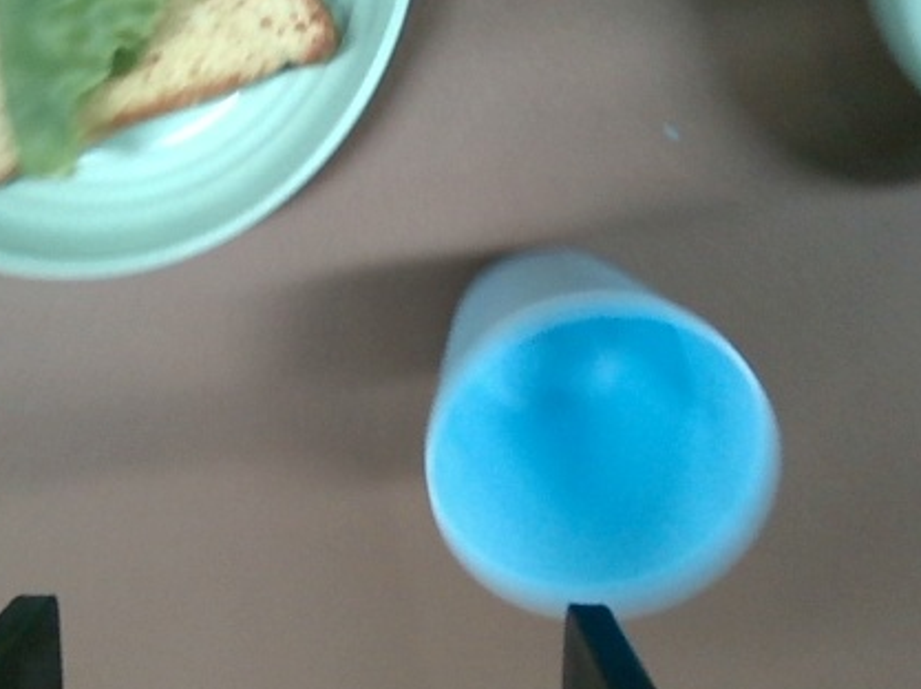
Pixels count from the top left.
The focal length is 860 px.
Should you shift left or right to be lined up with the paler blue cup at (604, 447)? right
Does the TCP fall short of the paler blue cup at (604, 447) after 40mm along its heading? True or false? true
